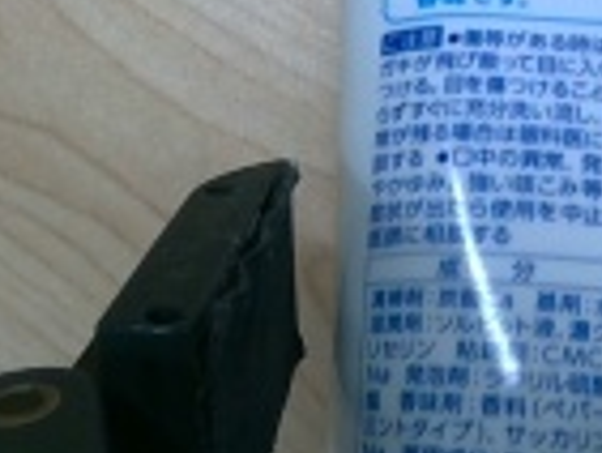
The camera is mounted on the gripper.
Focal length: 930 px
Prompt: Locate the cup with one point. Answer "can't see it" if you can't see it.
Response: can't see it

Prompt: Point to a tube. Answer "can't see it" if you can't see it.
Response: (552,44)

